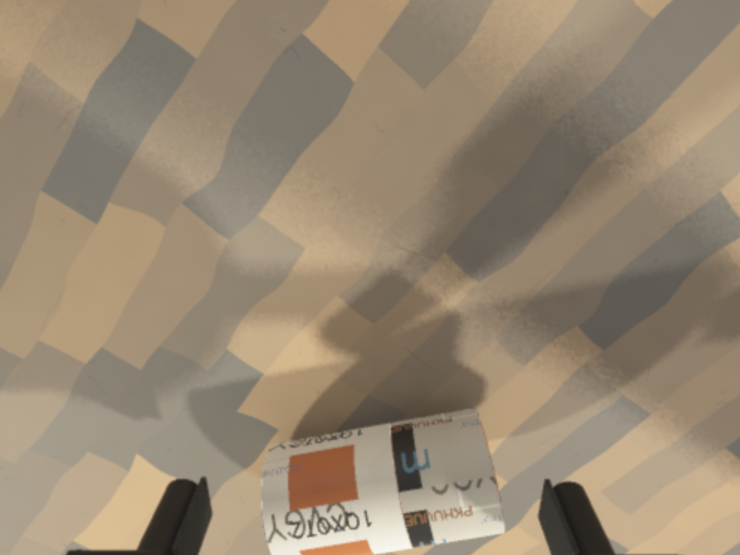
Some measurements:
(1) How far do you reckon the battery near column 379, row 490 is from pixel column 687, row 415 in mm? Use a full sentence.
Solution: Measured in 3D, the distance from the battery near column 379, row 490 to pixel column 687, row 415 is 101 mm.
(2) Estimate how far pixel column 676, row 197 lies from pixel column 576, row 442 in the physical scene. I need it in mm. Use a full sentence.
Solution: The actual distance between pixel column 576, row 442 and pixel column 676, row 197 is close to 81 mm.
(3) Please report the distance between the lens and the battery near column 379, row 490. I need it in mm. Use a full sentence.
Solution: The battery near column 379, row 490 lies at roughly 127 mm from the camera.
